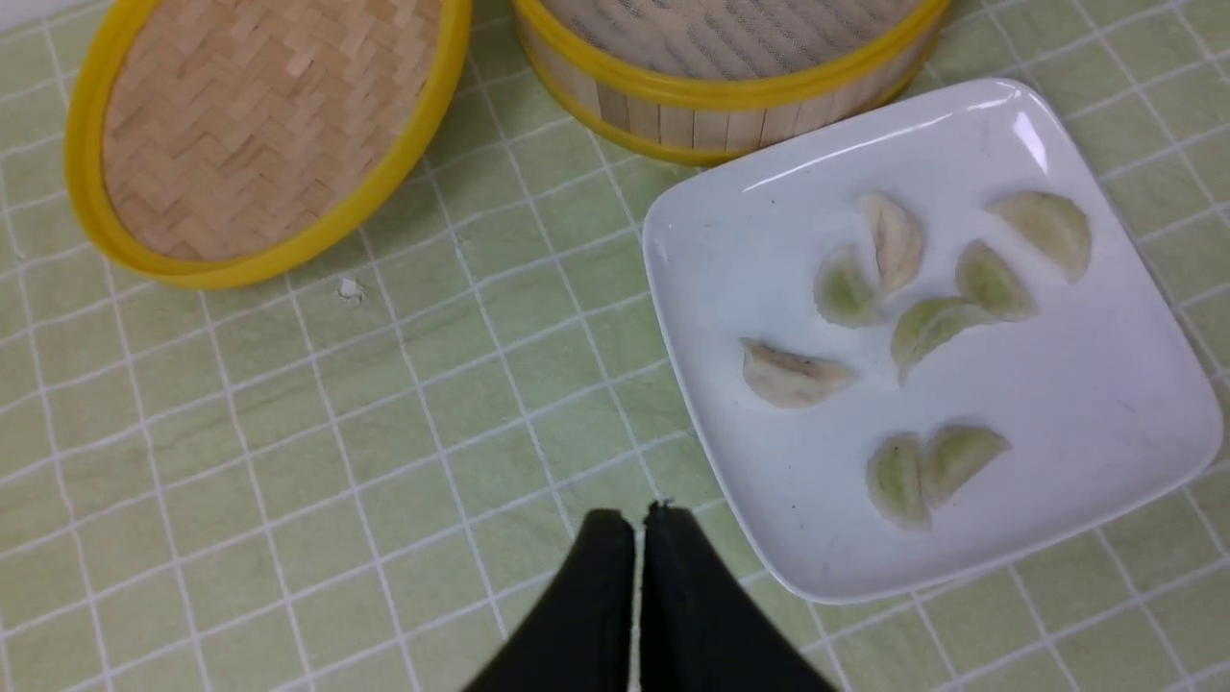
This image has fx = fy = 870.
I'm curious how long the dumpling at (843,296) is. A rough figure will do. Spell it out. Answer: four centimetres
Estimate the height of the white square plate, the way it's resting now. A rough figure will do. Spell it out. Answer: two centimetres
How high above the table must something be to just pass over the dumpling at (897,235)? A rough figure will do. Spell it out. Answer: three centimetres
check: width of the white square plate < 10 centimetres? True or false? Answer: false
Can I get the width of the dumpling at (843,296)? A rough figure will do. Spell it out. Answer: three centimetres
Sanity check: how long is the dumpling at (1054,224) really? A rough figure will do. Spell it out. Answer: five centimetres
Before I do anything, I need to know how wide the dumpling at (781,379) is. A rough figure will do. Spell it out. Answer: three centimetres
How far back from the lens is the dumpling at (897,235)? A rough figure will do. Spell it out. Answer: forty-four centimetres
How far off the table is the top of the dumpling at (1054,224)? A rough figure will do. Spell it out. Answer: three centimetres
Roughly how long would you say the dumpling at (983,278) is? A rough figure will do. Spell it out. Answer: four centimetres
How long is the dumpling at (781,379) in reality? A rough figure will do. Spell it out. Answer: five centimetres
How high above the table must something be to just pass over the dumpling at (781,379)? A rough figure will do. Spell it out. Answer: three centimetres
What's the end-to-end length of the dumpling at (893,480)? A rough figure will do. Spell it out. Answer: four centimetres
